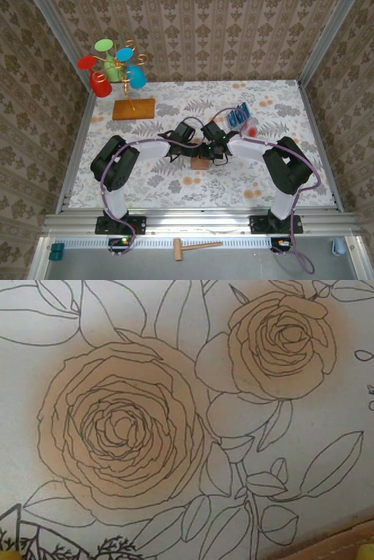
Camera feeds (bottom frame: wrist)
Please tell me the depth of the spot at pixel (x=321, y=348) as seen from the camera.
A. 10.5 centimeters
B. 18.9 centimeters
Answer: A. 10.5 centimeters
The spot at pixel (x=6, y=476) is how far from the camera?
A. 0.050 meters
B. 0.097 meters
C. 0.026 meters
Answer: B. 0.097 meters
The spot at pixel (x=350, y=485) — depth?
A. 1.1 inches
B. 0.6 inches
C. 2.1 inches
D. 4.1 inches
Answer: D. 4.1 inches
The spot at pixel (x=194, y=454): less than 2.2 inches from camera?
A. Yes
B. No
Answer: B. No
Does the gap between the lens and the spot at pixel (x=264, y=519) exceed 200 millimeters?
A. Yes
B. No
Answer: B. No
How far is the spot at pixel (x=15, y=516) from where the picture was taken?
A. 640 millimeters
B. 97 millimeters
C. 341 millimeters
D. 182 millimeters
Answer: B. 97 millimeters
